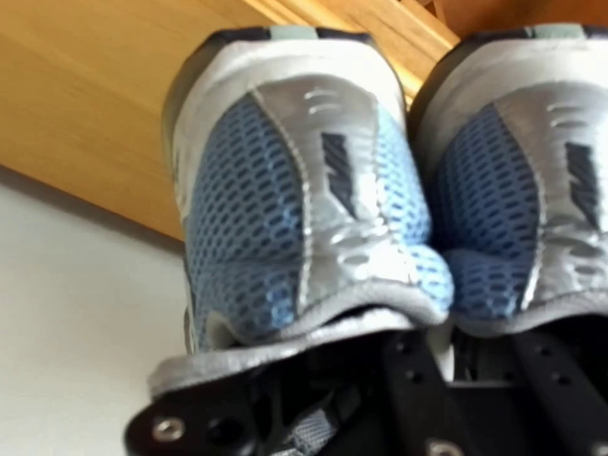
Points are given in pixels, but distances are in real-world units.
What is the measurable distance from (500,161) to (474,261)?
26mm

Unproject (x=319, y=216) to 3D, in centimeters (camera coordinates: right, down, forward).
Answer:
(0.3, -0.2, 9.7)

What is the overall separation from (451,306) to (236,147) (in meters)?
0.063

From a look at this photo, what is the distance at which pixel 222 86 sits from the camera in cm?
11.7

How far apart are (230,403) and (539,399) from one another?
0.057 m

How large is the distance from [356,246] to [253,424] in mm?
39

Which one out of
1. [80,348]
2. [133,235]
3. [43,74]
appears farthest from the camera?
[133,235]

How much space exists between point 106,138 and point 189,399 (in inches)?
10.68

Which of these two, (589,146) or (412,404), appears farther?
(589,146)

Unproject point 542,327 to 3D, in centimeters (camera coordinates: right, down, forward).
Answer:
(5.9, 2.5, 11.2)

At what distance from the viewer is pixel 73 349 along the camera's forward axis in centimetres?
33.2

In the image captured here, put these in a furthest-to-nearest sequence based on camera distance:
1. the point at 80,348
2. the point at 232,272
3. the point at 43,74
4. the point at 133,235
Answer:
the point at 133,235
the point at 80,348
the point at 43,74
the point at 232,272

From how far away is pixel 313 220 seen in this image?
96mm

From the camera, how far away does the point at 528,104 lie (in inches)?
4.48

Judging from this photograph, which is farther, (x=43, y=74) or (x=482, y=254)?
(x=43, y=74)

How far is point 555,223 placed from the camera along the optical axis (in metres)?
0.102

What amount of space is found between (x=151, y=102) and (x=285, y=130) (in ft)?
0.727

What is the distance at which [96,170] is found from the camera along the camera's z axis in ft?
1.122

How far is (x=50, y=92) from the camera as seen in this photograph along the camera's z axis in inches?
11.70

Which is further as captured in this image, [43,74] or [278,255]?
[43,74]

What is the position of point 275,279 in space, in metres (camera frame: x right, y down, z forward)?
(-0.006, 0.010, 0.093)

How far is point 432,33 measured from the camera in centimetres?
31.3

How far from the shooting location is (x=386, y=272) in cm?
9.4
